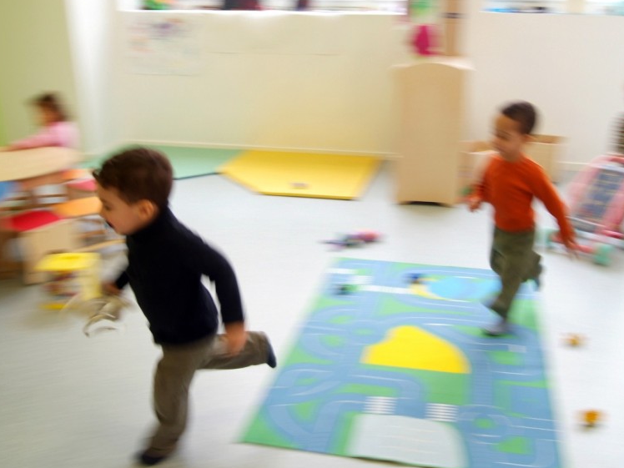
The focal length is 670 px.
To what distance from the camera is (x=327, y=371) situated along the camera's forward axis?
2.30 m

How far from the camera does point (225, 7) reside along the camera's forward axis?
4824mm

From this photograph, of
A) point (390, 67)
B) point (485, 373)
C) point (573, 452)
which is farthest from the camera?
point (390, 67)

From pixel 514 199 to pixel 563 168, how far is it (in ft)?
7.72

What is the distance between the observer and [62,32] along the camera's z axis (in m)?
4.61

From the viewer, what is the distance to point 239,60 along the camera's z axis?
4.81 meters

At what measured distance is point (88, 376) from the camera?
7.75 feet

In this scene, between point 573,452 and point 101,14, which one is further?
point 101,14

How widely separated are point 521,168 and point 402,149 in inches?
59.5

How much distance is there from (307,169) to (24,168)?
1871mm

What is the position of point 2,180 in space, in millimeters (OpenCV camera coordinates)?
(-1382, -239, 3025)

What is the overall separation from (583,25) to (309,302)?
274 cm

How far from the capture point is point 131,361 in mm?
2441

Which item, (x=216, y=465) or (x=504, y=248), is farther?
(x=504, y=248)

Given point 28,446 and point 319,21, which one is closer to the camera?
point 28,446

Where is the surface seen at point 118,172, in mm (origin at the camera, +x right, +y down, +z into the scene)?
(-476, -152, 1659)

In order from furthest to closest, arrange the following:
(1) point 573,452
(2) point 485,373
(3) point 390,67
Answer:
(3) point 390,67, (2) point 485,373, (1) point 573,452

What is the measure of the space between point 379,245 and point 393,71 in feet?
4.07

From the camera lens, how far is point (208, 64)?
4.87 meters

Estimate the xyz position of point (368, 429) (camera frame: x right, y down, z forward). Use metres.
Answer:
(0.17, 0.59, 2.02)

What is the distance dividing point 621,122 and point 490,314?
1.49 m

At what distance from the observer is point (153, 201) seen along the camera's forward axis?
1.67 m

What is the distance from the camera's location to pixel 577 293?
2.84m
